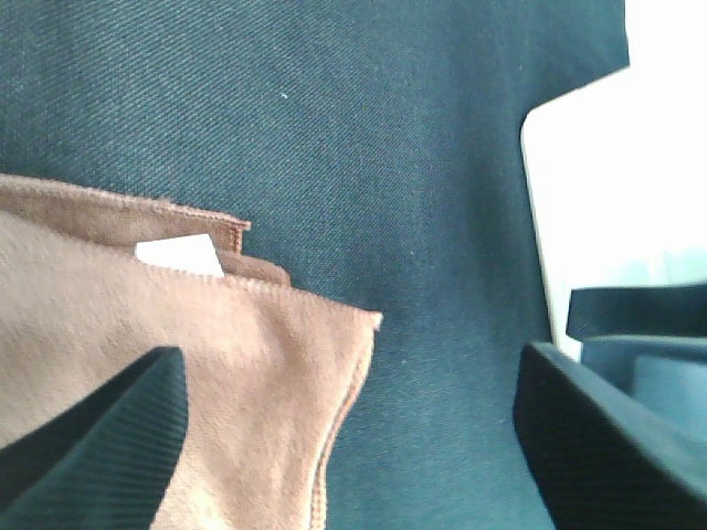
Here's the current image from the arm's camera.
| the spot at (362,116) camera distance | 29.6 centimetres |
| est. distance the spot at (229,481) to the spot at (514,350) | 21.8 centimetres |
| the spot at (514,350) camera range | 36.5 centimetres |
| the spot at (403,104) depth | 32.1 centimetres |
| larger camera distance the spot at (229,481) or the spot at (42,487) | the spot at (229,481) |
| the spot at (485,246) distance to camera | 35.9 centimetres |
